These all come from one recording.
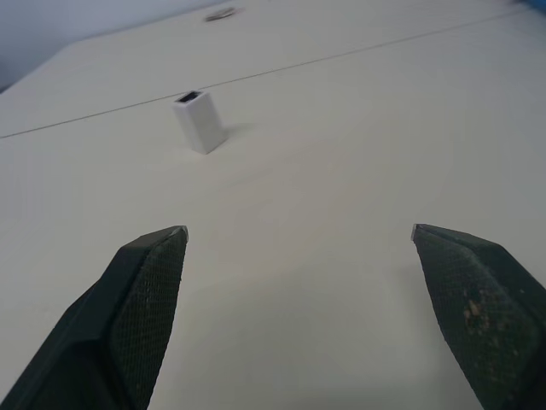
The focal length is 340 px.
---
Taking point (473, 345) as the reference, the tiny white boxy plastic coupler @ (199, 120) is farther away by 15.9 centimeters.
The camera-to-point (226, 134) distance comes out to 25.9 centimeters.
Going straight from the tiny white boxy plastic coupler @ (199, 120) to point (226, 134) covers 3.3 centimeters.
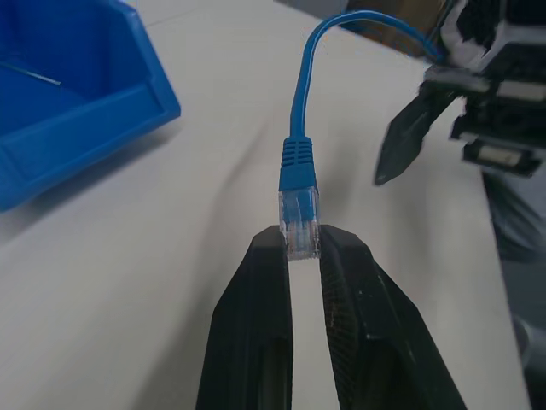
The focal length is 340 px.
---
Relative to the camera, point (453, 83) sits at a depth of 17.0 centimeters.
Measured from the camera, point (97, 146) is 17.2 centimeters away.
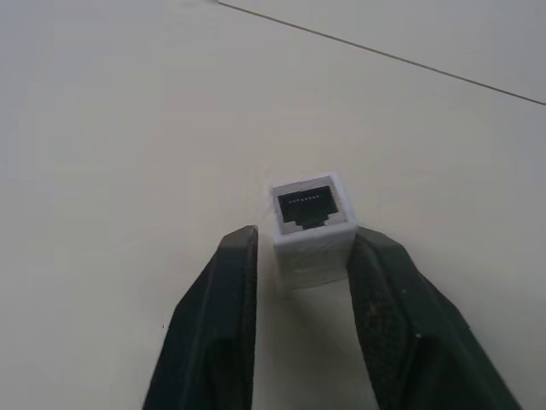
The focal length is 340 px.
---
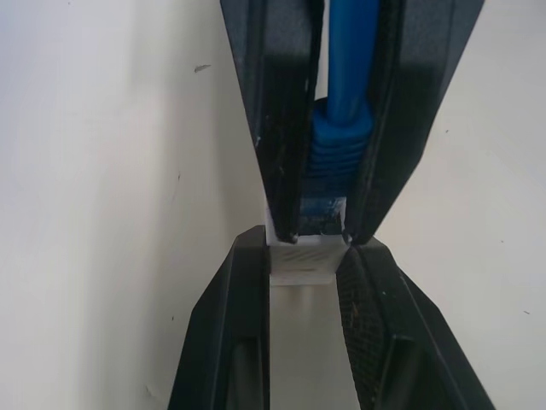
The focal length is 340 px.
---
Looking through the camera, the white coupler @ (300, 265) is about 8.8 centimeters away.
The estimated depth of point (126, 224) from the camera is 11.0 centimeters.
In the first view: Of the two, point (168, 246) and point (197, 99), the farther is point (197, 99).
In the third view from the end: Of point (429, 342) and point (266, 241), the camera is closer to point (429, 342).
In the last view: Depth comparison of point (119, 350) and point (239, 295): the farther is point (119, 350).
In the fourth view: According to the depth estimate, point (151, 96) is 12.8 centimeters from the camera.
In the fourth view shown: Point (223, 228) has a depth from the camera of 11.0 centimeters.
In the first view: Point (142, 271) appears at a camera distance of 6.9 centimeters.
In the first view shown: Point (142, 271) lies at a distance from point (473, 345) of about 7.1 centimeters.
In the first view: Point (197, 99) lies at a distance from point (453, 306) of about 19.6 centimeters.
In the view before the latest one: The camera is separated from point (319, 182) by 8.9 centimeters.
